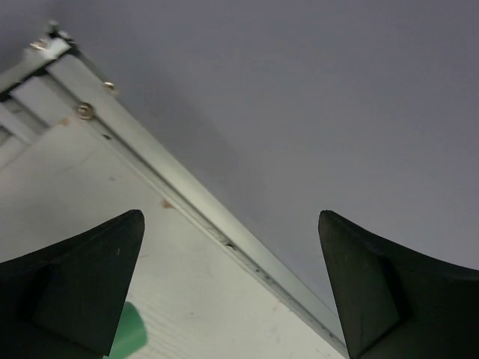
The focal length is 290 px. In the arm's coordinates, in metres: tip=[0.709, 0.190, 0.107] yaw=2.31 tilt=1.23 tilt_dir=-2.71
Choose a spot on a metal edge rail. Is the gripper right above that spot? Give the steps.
Metal edge rail: at (187, 202)
Where the gripper would land: (153, 240)
Offset right in the image ≈ 0.025 m
Offset up in the image ≈ 0.031 m
Image right, in the arm's axes = (cos(yaw), sin(yaw)) = (cos(2.31), sin(2.31)) = (-0.674, 0.739)
Image up, in the arm's axes = (-sin(yaw), cos(yaw)) = (-0.739, -0.674)
Move = offset right × image right + offset up × image up = 0.025 × (-0.674, 0.739) + 0.031 × (-0.739, -0.674) = (-0.040, -0.002) m
New position = tip + move = (0.709, 0.190) + (-0.040, -0.002) = (0.669, 0.188) m
Distance to move = √((-0.040)² + (-0.002)²) = 0.040 m
Lined up (within 0.02 m)? 0.040 ≥ 0.02, so no
